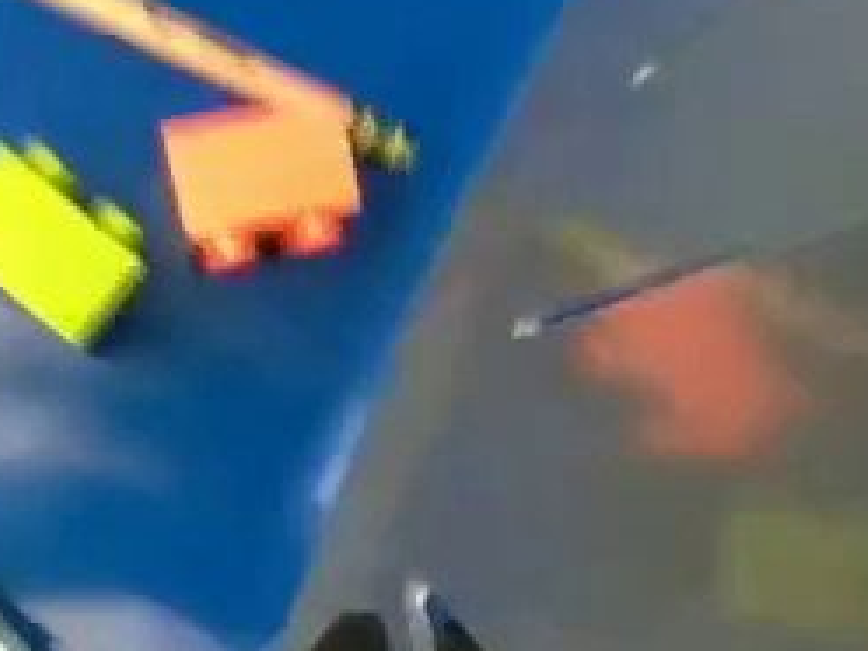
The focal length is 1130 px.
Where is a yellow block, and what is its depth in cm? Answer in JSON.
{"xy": [15, 225], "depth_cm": 20.0}
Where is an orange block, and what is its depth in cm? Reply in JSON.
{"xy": [264, 173], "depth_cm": 20.6}
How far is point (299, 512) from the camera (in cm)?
23.6
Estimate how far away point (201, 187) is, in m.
0.204
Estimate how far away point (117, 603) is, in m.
0.233
